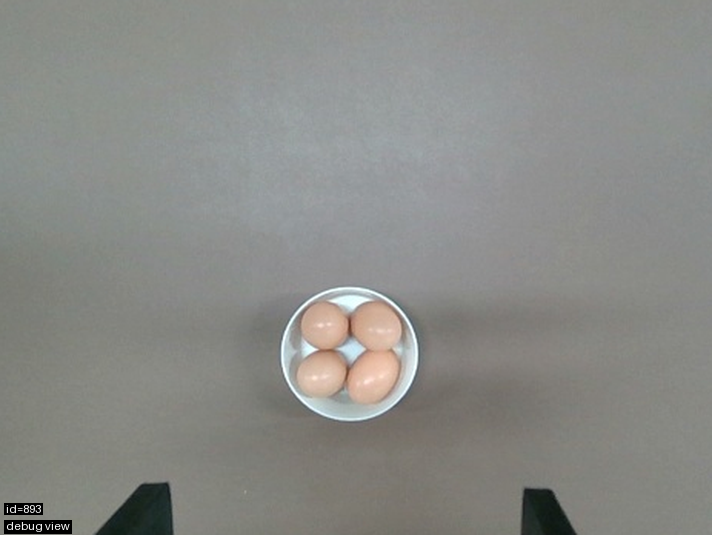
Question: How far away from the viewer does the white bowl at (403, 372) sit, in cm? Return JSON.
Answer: {"result_cm": 53.0}

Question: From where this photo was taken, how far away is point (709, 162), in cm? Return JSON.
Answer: {"result_cm": 53.9}

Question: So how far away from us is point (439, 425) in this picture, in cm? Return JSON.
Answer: {"result_cm": 56.8}

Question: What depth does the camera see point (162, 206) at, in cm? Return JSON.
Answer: {"result_cm": 56.1}

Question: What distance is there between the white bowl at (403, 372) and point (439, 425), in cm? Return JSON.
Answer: {"result_cm": 7.9}

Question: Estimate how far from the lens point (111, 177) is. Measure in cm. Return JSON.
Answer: {"result_cm": 56.1}

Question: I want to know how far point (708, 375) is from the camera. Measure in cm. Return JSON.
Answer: {"result_cm": 55.4}

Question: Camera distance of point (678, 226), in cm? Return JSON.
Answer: {"result_cm": 54.5}

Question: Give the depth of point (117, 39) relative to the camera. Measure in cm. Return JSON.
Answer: {"result_cm": 55.1}

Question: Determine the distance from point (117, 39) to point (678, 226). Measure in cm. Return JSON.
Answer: {"result_cm": 54.5}

